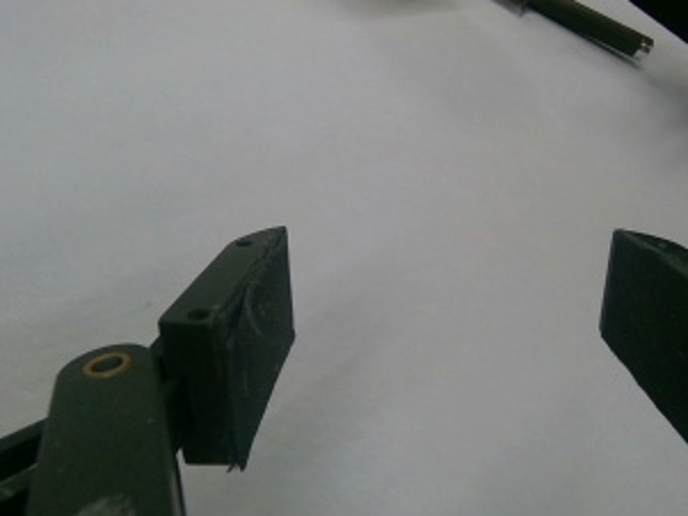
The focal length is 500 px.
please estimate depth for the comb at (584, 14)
15.1in.
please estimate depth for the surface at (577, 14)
15.2in.
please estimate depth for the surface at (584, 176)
10.7in.
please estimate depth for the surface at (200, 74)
8.7in.
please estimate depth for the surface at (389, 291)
7.2in.
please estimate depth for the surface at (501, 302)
7.8in.
